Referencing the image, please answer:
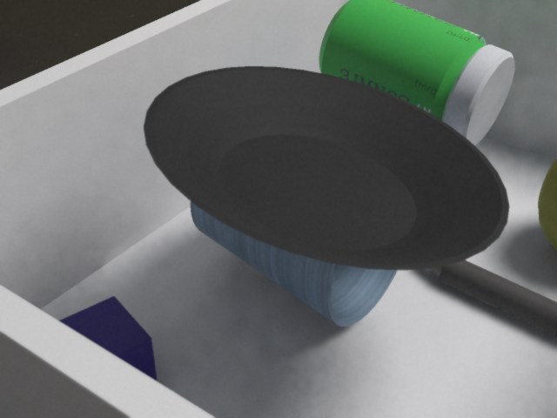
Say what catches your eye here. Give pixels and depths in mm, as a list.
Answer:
- plate (326, 168): 359 mm

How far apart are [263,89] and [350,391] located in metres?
0.147

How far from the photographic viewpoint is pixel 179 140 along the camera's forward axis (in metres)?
0.330

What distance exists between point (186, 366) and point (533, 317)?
17.2cm

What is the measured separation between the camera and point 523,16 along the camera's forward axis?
1.663ft

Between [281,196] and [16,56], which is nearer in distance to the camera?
[281,196]

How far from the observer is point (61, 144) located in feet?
1.291

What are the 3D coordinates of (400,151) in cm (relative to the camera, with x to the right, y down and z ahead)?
(5.7, -2.6, 37.6)

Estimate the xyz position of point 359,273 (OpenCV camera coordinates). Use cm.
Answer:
(4.3, 3.4, 43.2)

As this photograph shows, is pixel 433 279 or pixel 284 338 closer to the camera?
pixel 284 338

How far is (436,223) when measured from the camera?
33.3 centimetres

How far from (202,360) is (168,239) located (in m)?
0.100

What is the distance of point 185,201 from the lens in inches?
19.38

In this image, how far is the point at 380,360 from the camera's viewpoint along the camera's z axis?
392 millimetres

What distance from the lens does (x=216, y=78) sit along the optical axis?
37.1 cm

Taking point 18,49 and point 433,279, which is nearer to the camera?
point 433,279

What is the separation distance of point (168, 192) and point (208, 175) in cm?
15.3

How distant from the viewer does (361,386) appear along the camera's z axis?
1.240ft
